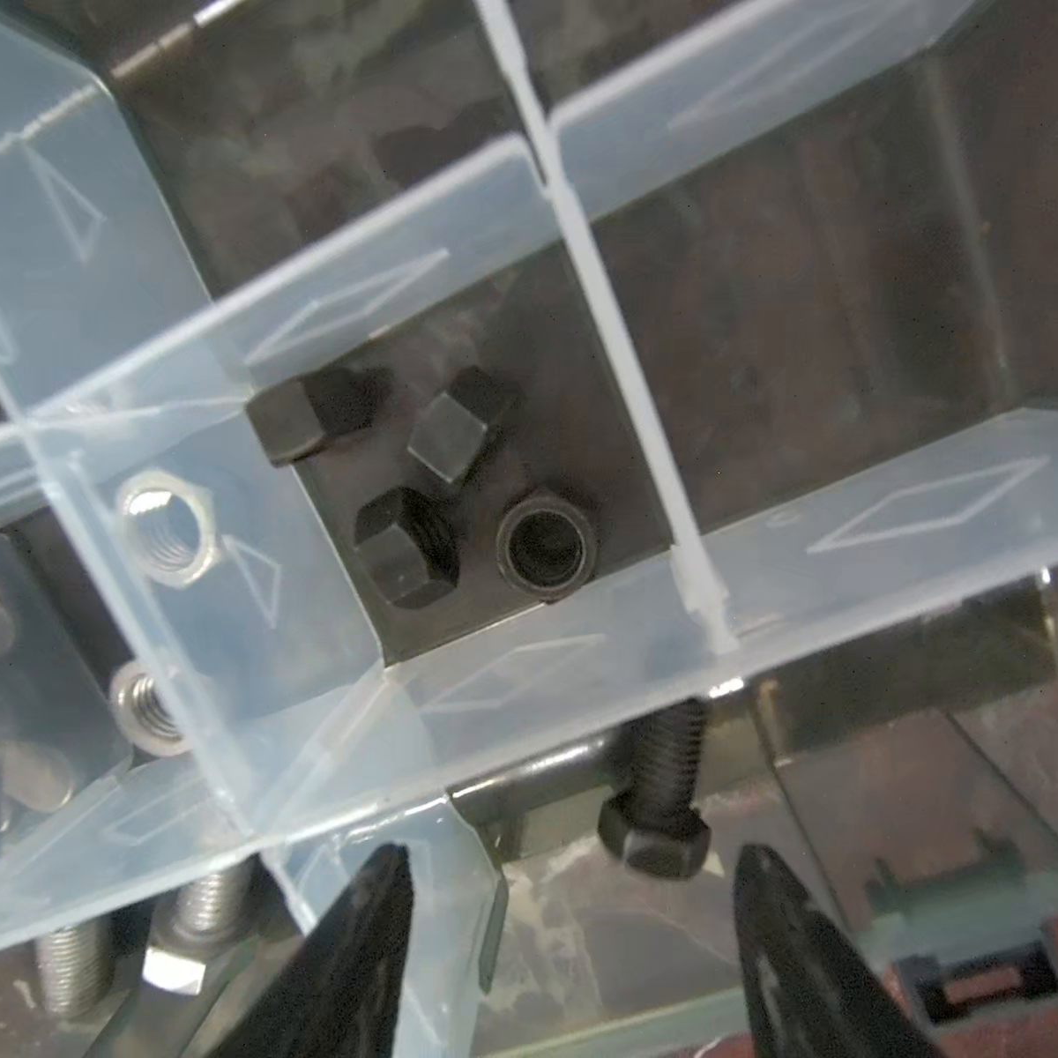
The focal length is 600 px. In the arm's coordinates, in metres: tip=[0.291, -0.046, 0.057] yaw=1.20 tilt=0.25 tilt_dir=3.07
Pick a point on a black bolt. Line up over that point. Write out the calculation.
Black bolt: pixel (652, 798)
Going straight down, the gripper lands at: (589, 708)
Gap right in the picture ≈ 0.014 m
Gap up in the picture ≈ -0.008 m
Picture right, in the arm's axes = (cos(yaw), sin(yaw)) = (cos(1.20), sin(1.20)) = (0.362, 0.932)
Picture up, in the arm's axes = (-sin(yaw), cos(yaw)) = (-0.932, 0.362)
Move = gap right * picture right + gap up * picture up = 0.014 * (0.362, 0.932) + (-0.008) * (-0.932, 0.362) = (0.013, 0.010) m
Goal = tip + move = (0.291, -0.046) + (0.013, 0.010) = (0.304, -0.036) m
Length of the move = sqrt(0.013^2 + 0.010^2) = 0.016 m
Lined up before the move (within 0.02 m)? 0.016 < 0.02, so yes
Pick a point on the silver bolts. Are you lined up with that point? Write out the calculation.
Silver bolts: pixel (199, 926)
Going straight down, the gripper lands at: (589, 708)
Gap right in the picture ≈ -0.093 m
Gap up in the picture ≈ -0.049 m
Picture right, in the arm's axes = (cos(yaw), sin(yaw)) = (cos(1.20), sin(1.20)) = (0.362, 0.932)
Picture up, in the arm's axes = (-sin(yaw), cos(yaw)) = (-0.932, 0.362)
Move = gap right * picture right + gap up * picture up = -0.093 * (0.362, 0.932) + (-0.049) * (-0.932, 0.362) = (0.012, -0.104) m
Goal = tip + move = (0.291, -0.046) + (0.012, -0.104) = (0.303, -0.150) m
Length of the move = sqrt(0.012^2 + (-0.104)^2) = 0.105 m
Lined up (within 0.02 m)? 0.105 >= 0.02, so no
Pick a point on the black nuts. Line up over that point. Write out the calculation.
Black nuts: pixel (453, 436)
Going straight down, the gripper lands at: (589, 708)
Gap right in the picture ≈ -0.024 m
Gap up in the picture ≈ 0.062 m
Picture right, in the arm's axes = (cos(yaw), sin(yaw)) = (cos(1.20), sin(1.20)) = (0.362, 0.932)
Picture up, in the arm's axes = (-sin(yaw), cos(yaw)) = (-0.932, 0.362)
Move = gap right * picture right + gap up * picture up = -0.024 * (0.362, 0.932) + 0.062 * (-0.932, 0.362) = (-0.066, 0.000) m
Goal = tip + move = (0.291, -0.046) + (-0.066, 0.000) = (0.225, -0.046) m
Length of the move = sqrt((-0.066)^2 + 0.000^2) = 0.066 m
Lined up before the move (within 0.02 m)? 0.066 >= 0.02, so no
